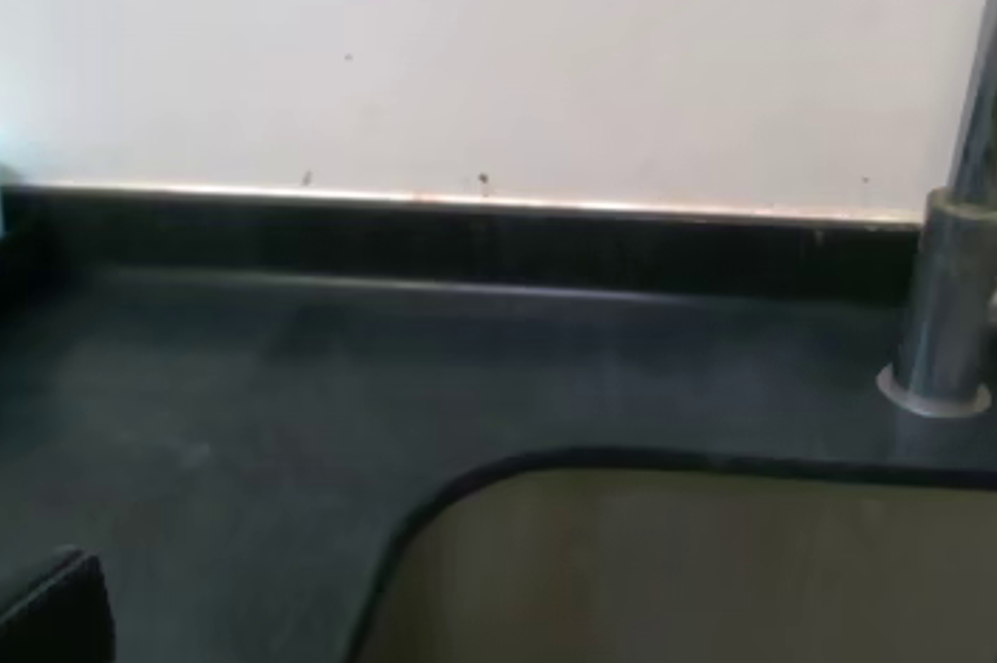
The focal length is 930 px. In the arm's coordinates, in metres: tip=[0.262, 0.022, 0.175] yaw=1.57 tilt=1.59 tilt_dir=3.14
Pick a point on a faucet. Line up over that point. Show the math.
Faucet: pixel (975, 286)
Where the gripper would land: below the picture
Error right in the picture ≈ 0.165 m
Error up in the picture ≈ 0.275 m
Picture right, in the arm's axes = (cos(yaw), sin(yaw)) = (cos(1.57), sin(1.57)) = (0.001, 1.000)
Picture up, in the arm's axes = (-sin(yaw), cos(yaw)) = (-1.000, 0.001)
Move = error right × picture right + error up × picture up = 0.165 × (0.001, 1.000) + 0.275 × (-1.000, 0.001) = (-0.275, 0.165) m
Goal = tip + move = (0.262, 0.022) + (-0.275, 0.165) = (-0.013, 0.187) m
Length of the move = √((-0.275)² + 0.165²) = 0.321 m
Lined up before the move (within 0.02 m)? 0.321 ≥ 0.02, so no
